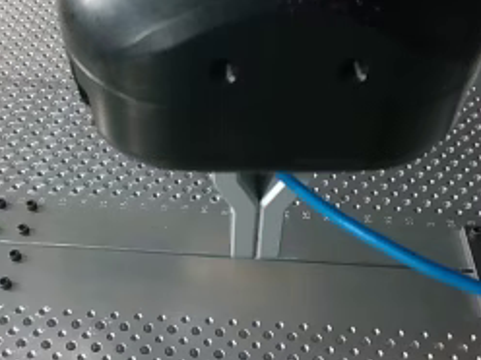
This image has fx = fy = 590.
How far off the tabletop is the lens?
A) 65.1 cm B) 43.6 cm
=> B
